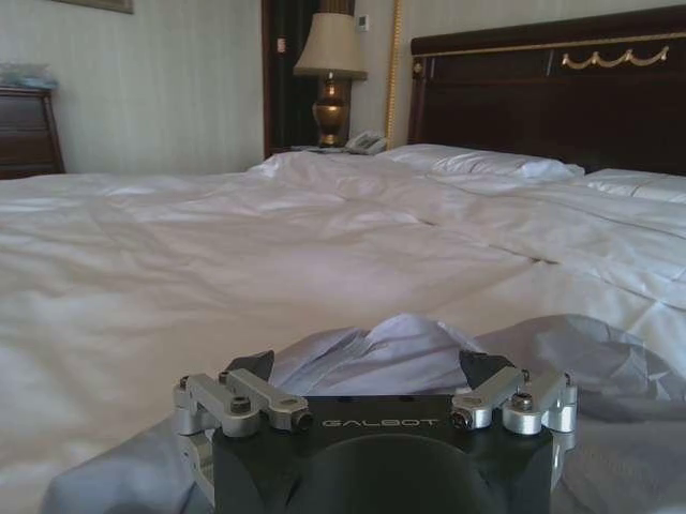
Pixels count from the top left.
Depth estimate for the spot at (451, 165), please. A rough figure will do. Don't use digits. One hundred seventy centimetres.
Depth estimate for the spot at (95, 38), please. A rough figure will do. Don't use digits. Two hundred seventy-nine centimetres.
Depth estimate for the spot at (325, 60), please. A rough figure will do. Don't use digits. Two hundred thirty-one centimetres.
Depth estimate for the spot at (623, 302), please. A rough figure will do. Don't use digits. Fifty-nine centimetres.
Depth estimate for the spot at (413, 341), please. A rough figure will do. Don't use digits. Thirty-eight centimetres.
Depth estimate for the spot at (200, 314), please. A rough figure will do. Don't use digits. Fifty-one centimetres.
